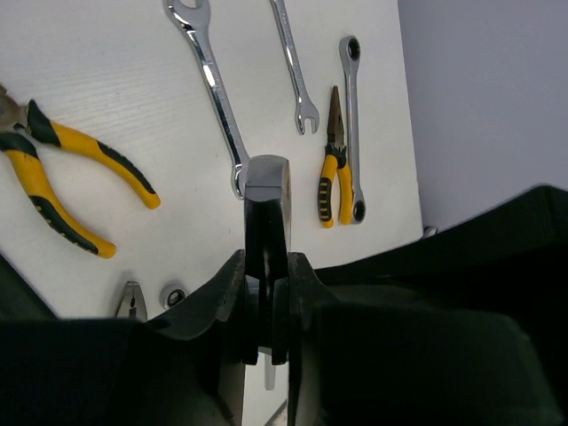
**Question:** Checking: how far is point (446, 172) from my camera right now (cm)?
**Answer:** 61.6 cm.

